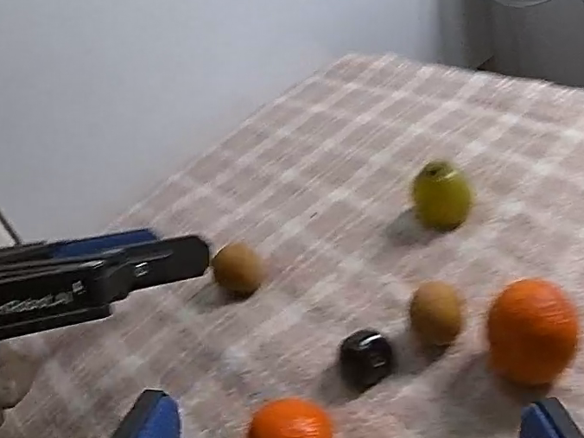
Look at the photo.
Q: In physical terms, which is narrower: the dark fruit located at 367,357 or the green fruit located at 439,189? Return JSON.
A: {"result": "dark fruit"}
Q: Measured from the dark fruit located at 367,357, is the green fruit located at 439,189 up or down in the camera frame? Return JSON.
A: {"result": "up"}
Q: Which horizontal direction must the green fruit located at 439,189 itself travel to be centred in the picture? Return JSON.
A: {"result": "left"}
